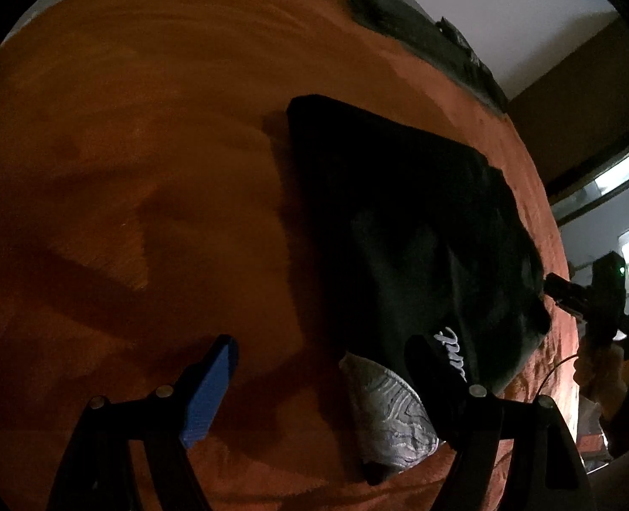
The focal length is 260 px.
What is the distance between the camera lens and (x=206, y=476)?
89 millimetres

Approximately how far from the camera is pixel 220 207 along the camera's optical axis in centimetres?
13.9

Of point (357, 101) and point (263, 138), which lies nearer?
point (263, 138)

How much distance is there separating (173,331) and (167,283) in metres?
0.024

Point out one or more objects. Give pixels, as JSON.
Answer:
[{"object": "orange blanket", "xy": [132, 149]}]

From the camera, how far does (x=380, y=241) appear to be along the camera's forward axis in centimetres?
14.8

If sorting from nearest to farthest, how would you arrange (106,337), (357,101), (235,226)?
(106,337)
(235,226)
(357,101)

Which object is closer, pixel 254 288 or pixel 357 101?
pixel 254 288

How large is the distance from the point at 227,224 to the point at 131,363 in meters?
0.090

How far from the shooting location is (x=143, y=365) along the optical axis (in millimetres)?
97

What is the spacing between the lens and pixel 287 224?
15.4 cm

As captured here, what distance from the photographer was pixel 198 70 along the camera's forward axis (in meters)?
0.162

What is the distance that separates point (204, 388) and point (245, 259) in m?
0.073

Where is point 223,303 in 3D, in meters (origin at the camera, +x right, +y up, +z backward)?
(-0.046, -0.024, -0.125)

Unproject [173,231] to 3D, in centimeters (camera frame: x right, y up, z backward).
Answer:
(-7.5, 1.4, -12.5)

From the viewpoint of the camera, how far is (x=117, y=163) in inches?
4.62

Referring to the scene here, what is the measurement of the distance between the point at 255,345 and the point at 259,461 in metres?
0.065

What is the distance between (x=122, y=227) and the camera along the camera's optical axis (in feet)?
0.368
